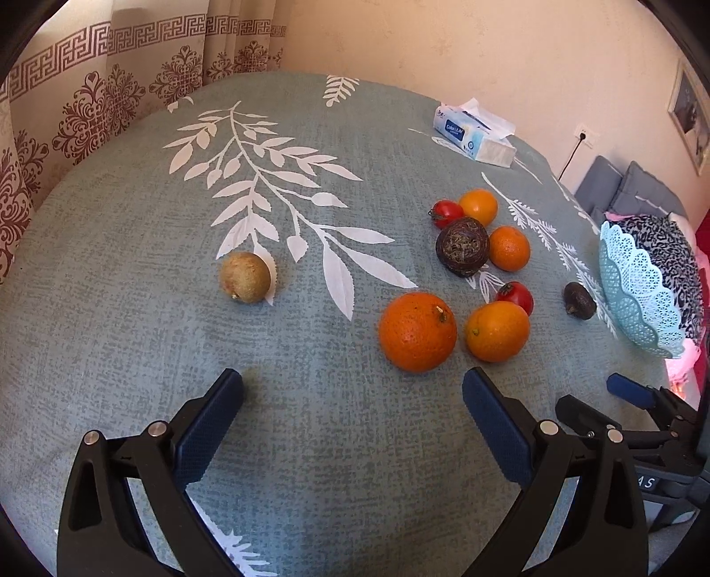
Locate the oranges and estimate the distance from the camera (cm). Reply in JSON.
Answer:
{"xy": [417, 332], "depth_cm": 11.5}

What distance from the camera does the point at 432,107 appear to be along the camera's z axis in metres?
0.43

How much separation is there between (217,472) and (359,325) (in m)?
0.10

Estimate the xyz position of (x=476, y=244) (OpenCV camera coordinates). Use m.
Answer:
(0.084, -0.032, 0.169)

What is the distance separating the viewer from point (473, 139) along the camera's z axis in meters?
0.33

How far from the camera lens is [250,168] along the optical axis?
0.21 meters

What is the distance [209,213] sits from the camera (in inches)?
6.74

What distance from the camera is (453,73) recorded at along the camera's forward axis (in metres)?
0.80

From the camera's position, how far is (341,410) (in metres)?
0.11

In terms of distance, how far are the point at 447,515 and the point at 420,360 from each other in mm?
78

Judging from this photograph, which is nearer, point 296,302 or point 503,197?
point 296,302

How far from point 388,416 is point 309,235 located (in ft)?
0.40

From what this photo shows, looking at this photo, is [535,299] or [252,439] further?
[535,299]

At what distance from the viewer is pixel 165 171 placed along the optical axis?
184 millimetres

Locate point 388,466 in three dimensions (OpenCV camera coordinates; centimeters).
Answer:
(1.6, 7.6, 10.1)

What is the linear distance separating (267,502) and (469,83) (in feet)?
4.36

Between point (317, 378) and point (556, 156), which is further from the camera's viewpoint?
point (556, 156)

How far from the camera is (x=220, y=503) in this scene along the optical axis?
76 millimetres
